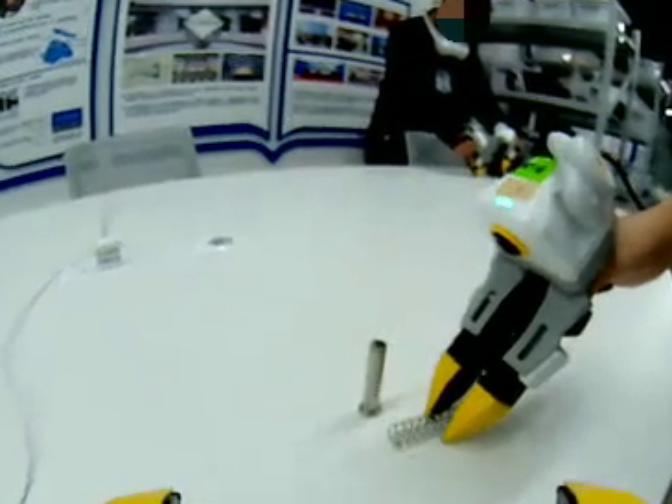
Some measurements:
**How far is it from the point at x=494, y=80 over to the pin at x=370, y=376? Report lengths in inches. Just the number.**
108.8

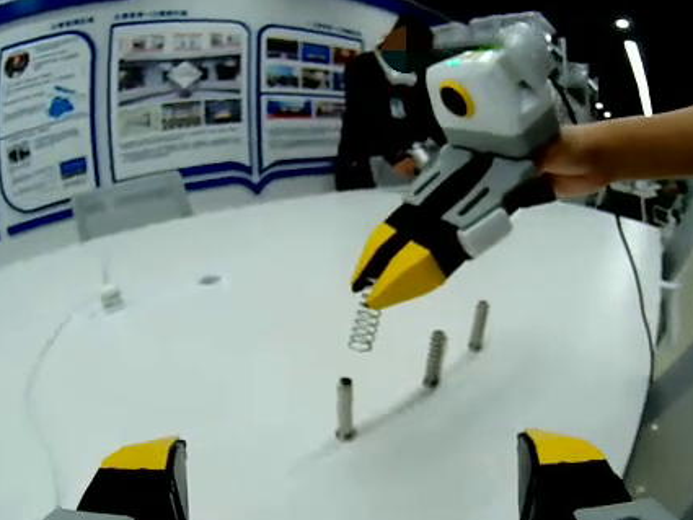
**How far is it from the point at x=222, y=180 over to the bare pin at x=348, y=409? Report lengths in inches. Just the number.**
88.4

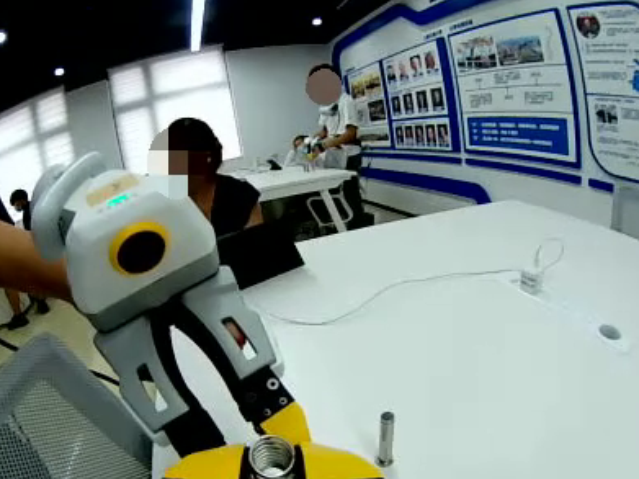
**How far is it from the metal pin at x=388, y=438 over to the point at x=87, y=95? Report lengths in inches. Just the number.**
200.0

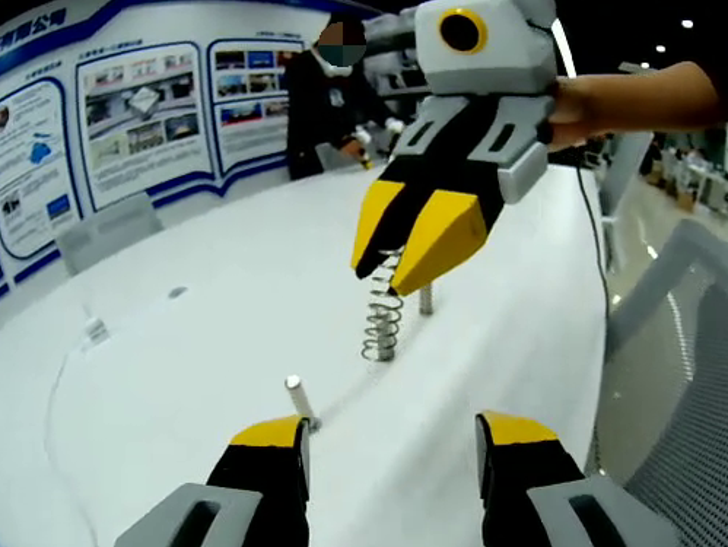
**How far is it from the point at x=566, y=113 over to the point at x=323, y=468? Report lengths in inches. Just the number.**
12.0

